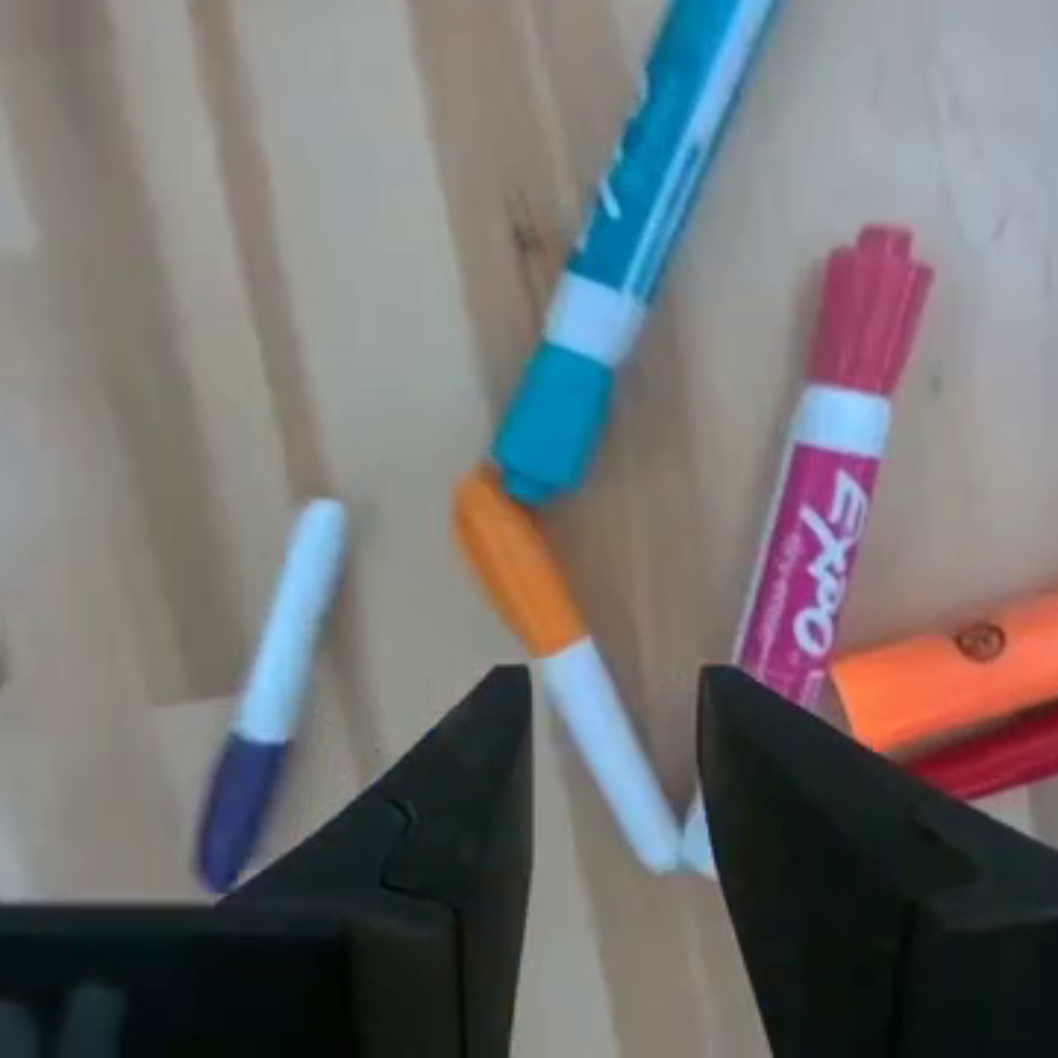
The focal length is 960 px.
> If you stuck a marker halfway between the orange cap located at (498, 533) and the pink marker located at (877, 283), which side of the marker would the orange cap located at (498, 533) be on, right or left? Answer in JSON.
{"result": "left"}
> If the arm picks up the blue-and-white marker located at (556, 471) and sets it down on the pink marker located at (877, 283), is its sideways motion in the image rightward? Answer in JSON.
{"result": "yes"}
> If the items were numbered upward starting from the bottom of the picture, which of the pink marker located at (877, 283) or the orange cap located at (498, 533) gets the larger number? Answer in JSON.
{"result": "the pink marker"}
